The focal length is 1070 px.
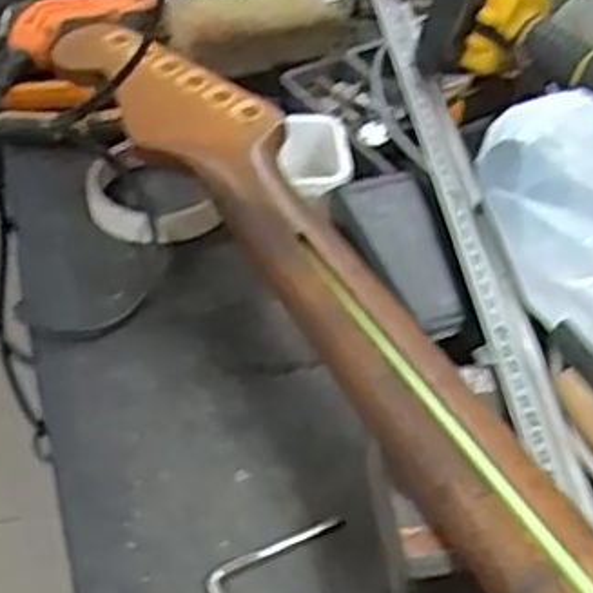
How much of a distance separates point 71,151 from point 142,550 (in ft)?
0.957

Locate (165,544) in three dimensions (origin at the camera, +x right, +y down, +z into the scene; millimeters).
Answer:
(-58, 111, 499)

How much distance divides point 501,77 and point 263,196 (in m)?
0.212

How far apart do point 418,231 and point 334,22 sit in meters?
0.238

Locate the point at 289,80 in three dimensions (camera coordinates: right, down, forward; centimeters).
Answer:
(-0.5, -14.6, 72.7)

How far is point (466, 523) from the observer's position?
1.358 feet

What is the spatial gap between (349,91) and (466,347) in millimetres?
247

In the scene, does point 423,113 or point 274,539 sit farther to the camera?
point 423,113

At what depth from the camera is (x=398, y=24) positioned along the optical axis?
68.4cm

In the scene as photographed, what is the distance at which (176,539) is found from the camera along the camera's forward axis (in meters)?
0.500

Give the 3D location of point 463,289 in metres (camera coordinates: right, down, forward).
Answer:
(0.085, -0.004, 0.539)

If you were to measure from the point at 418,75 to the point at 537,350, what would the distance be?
21.2 centimetres

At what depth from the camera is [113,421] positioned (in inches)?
21.67

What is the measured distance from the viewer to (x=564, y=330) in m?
0.477

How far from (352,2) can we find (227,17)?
0.379 feet

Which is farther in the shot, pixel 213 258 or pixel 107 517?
pixel 213 258

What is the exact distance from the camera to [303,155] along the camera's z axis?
0.665 meters

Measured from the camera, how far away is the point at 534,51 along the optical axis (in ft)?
2.067

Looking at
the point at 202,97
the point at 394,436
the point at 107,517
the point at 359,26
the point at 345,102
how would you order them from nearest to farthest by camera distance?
the point at 394,436
the point at 107,517
the point at 202,97
the point at 345,102
the point at 359,26

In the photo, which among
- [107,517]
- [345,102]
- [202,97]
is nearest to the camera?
[107,517]

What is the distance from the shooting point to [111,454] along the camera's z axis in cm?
53.6

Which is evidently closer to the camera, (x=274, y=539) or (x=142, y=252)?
(x=274, y=539)

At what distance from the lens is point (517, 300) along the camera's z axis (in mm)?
536
